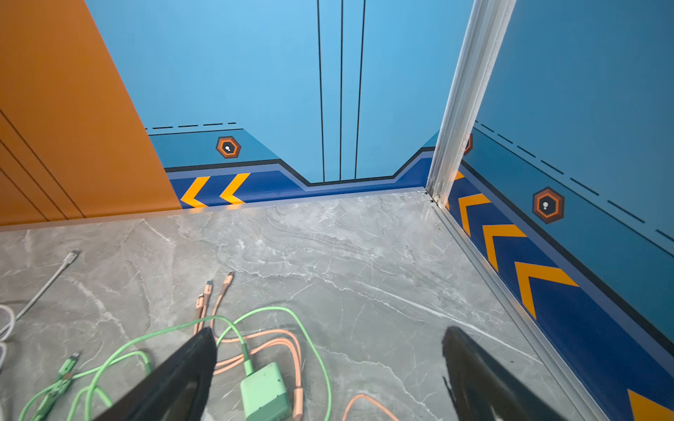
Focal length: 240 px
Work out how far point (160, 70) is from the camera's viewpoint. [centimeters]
38.1
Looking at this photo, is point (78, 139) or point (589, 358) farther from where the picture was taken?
point (78, 139)
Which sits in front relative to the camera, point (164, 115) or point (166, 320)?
point (166, 320)
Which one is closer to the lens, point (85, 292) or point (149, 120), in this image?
point (85, 292)
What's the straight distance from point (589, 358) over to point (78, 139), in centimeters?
83.4
